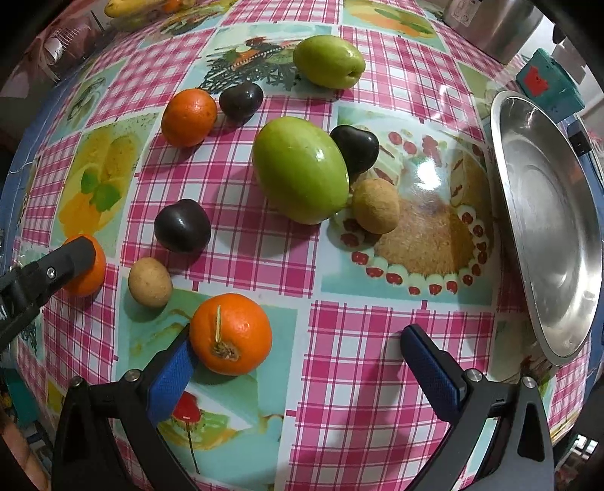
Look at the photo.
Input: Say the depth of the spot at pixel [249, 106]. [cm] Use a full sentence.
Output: From where the picture was taken, the spot at pixel [249, 106] is about 11.0 cm away.
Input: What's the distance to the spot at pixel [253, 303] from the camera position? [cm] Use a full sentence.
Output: As far as I can tell, the spot at pixel [253, 303] is 9.6 cm from the camera.
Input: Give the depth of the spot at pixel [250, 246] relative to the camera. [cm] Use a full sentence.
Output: The distance between the lens and the spot at pixel [250, 246] is 11.6 cm.
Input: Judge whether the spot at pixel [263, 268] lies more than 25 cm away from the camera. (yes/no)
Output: No.
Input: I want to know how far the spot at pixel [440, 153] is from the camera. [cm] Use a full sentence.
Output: From where the picture was taken, the spot at pixel [440, 153] is about 12.1 cm away.
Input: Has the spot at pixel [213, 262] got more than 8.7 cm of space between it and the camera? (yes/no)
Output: Yes.
